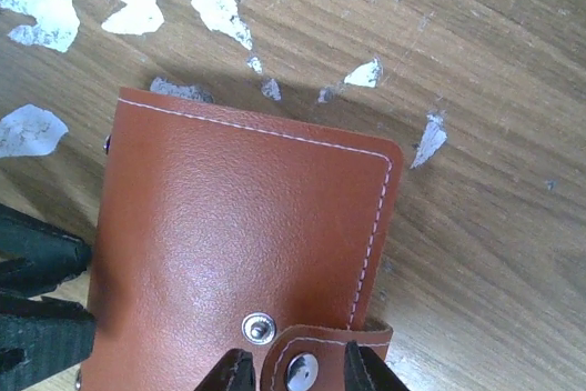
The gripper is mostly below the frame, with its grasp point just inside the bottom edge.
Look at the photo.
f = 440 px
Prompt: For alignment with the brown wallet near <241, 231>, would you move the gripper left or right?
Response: Left, judging by the image.

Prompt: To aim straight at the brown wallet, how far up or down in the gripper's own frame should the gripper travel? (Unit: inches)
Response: Roughly 1 in up.

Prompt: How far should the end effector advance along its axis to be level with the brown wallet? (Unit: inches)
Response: Close to 1 in.

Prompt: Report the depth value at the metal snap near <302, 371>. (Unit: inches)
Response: About 4 in from the camera.

